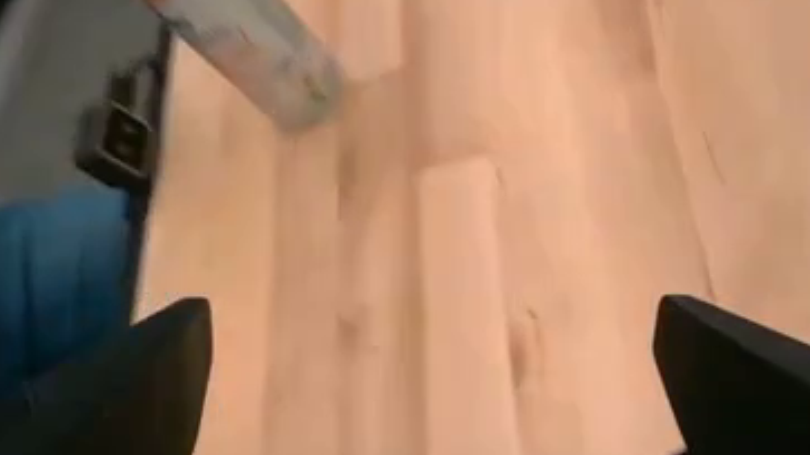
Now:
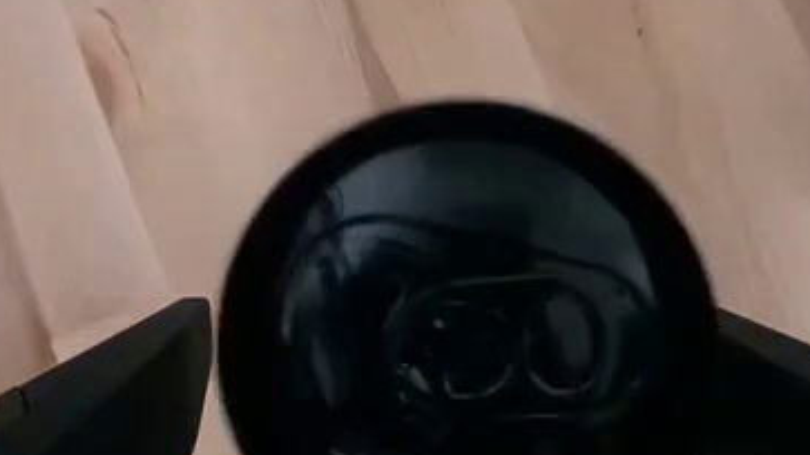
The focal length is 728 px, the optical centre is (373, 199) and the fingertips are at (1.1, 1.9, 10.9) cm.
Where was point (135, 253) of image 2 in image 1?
out of view
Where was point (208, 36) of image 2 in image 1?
[603, 346]
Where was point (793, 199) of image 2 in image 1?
out of view
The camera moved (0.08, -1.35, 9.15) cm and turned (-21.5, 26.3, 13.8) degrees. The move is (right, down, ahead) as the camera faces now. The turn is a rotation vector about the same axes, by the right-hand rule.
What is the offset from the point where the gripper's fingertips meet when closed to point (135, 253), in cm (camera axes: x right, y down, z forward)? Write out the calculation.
Match in image 1: out of view, so can't triangulate
Depth ≈ 24.0 cm
Right of the camera = (x - centre x) · depth / focal length = (135 - 373) · 24.0 / 728 = -7.8 cm
Down from the camera = (y - centre y) · depth / focal length = (253 - 199) · 24.0 / 728 = 1.8 cm
From the fingertips = (right, down, depth) - fingertips = (-7.8, 1.8, 24.0) - (1.1, 1.9, 10.9) = (-8.9, -0.1, 13.1) cm
Is that point where the fingertips would close? no
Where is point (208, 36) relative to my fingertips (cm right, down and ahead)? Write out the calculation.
Match in image 1: (603, 346)
Lens distortion: small
Without the rotation = (603, 346) rotated by (21.5, -26.3, -13.8) degrees = (254, 50)
Disparity in x = 254 - 208 = 46 px
Pixels from centre = 254 - 373 = -119 px
Depth = (focal length · move right - pixels from centre · move ahead) / disparity = (728 · 0.08 - (-119) · 9.15) / 46 = (58.24 - (-1088.85)) / 46 = 1147.09 / 46 = 24.9 cm
Right of the camera = (x - centre x) · depth / focal length = (208 - 373) · 24.9 / 728 = -5.6 cm
Down from the camera = (y - centre y) · depth / focal length = (36 - 199) · 24.9 / 728 = -5.6 cm
From the fingertips = (right, down, depth) - fingertips = (-5.6, -5.6, 24.9) - (1.1, 1.9, 10.9) = (-6.7, -7.5, 14.0) cm
Is that point where the fingertips would close? no
